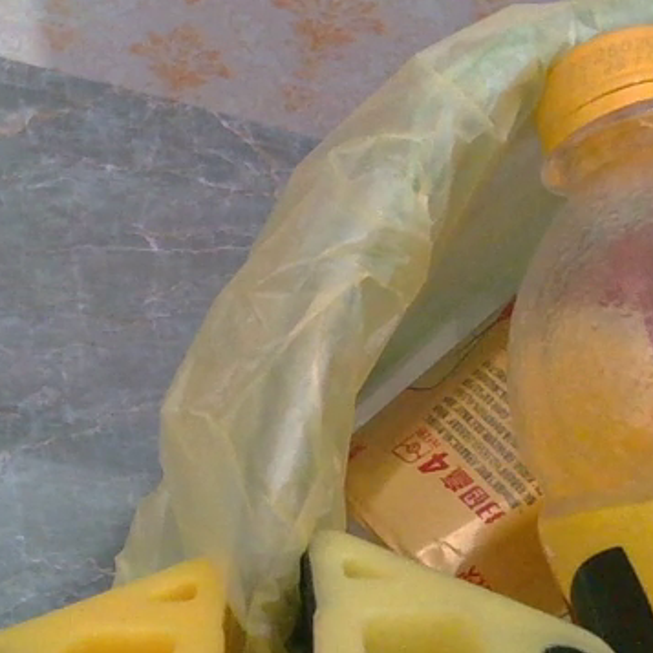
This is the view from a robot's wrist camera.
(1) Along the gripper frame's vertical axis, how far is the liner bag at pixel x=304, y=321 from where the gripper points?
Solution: 2.7 cm up
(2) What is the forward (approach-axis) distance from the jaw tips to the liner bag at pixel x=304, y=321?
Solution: 1.8 cm
